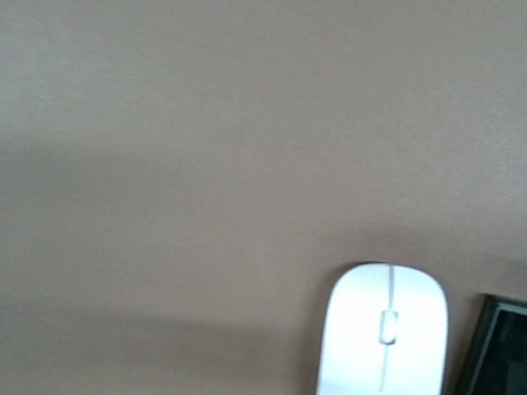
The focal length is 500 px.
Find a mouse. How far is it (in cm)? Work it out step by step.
Location: (385, 322)
Edge pixels: (320, 364), (442, 378)
Apparent span = sqrt((442 - 320)^2 + (378 - 364)^2) = 123 px
Real span ≈ 5.6 cm
Depth = focal length * real span / apparent span = 500 * 5.6 / 123 = 22.8 cm
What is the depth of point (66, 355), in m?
0.248
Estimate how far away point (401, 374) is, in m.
0.229
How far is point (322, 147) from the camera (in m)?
0.231
